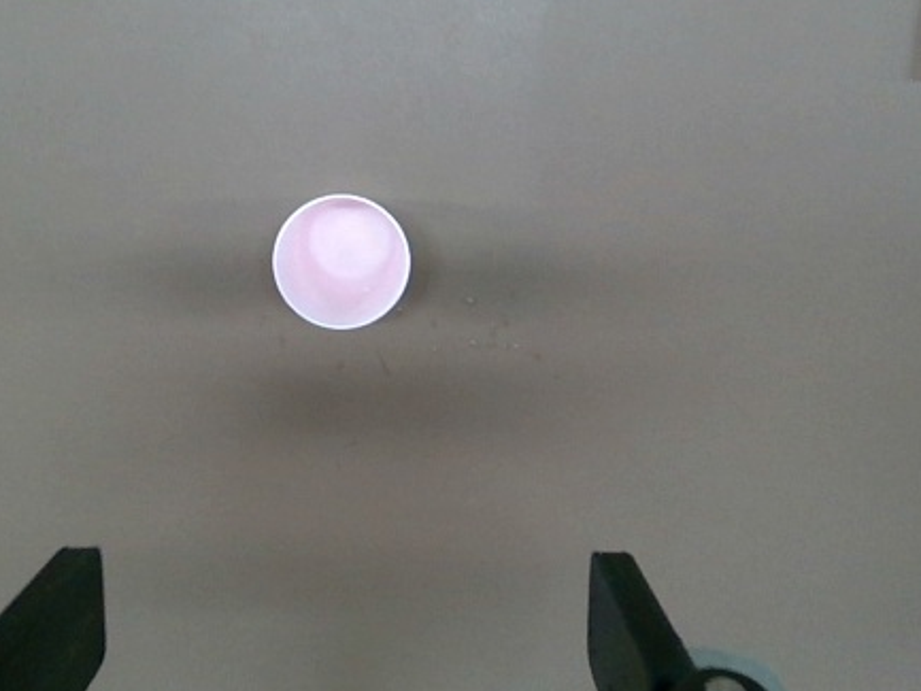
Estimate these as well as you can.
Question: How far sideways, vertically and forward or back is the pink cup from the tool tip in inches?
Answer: Left: 1 inch, up: 1 inch, forward: 14 inches

